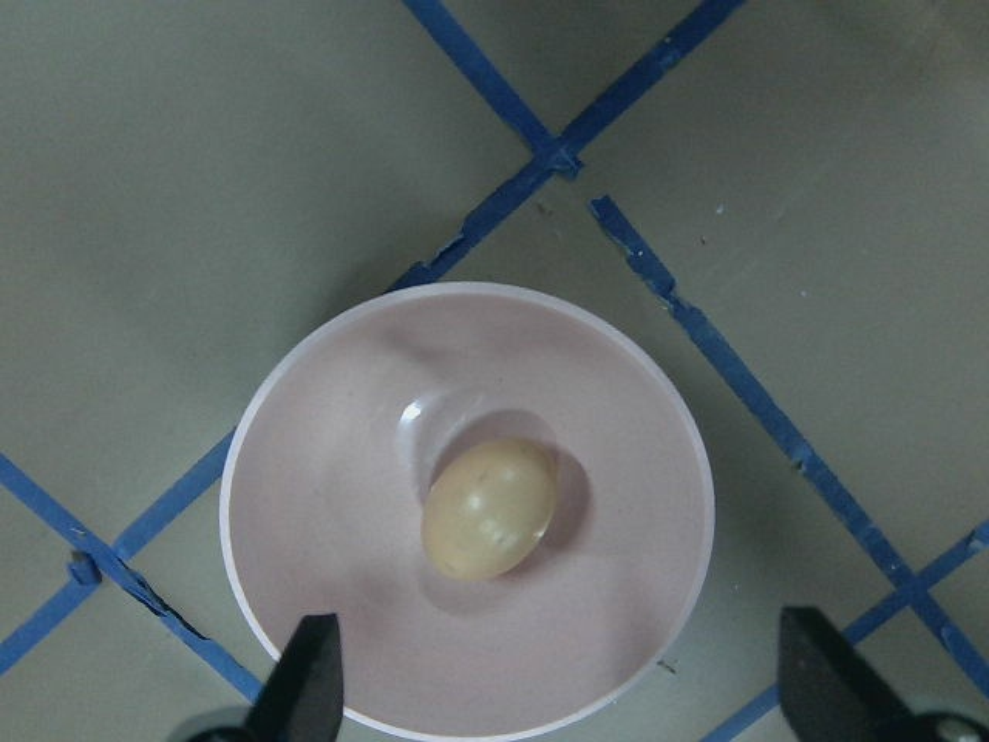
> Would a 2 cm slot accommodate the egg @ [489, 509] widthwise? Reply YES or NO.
NO
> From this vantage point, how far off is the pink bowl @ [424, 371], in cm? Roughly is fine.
26 cm
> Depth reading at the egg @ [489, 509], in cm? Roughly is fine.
24 cm
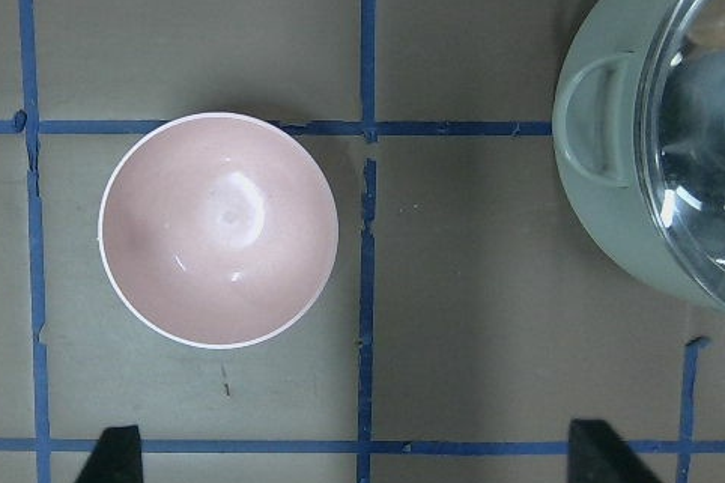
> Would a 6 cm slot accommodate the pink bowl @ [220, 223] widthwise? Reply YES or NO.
NO
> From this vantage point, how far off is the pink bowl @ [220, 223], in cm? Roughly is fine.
49 cm
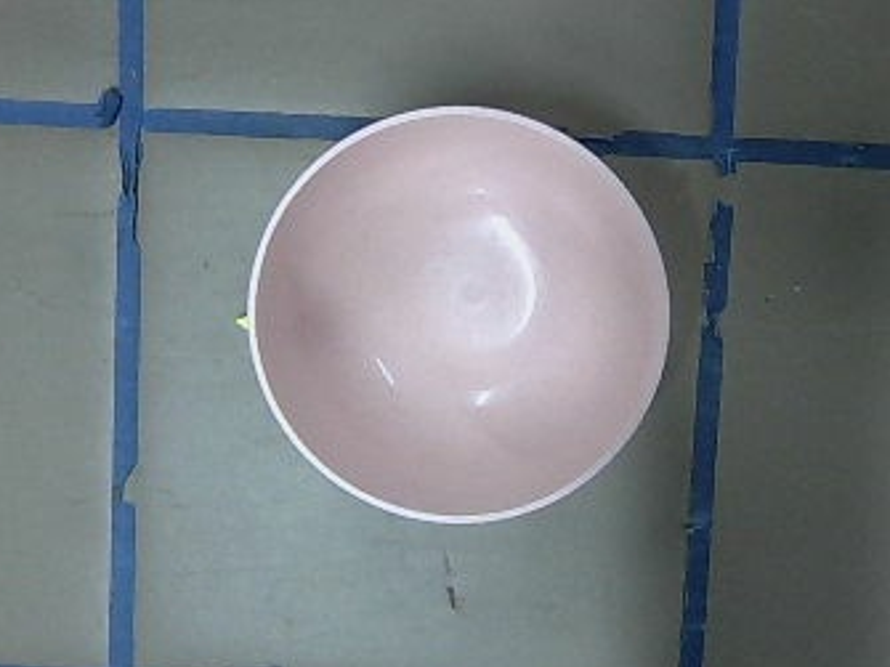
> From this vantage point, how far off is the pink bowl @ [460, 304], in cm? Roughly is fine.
49 cm
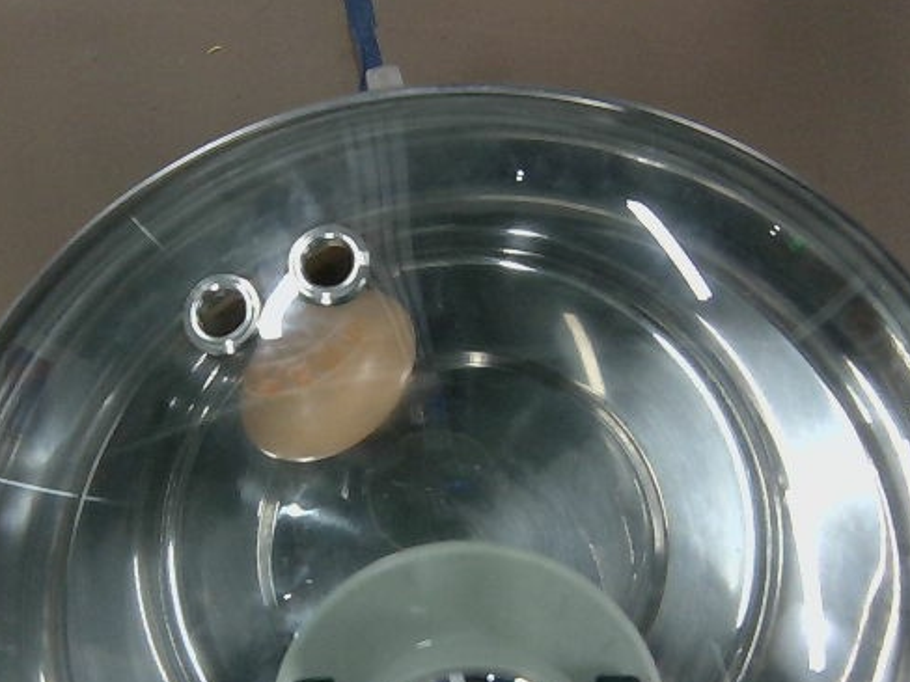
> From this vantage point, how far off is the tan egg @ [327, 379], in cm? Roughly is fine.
25 cm
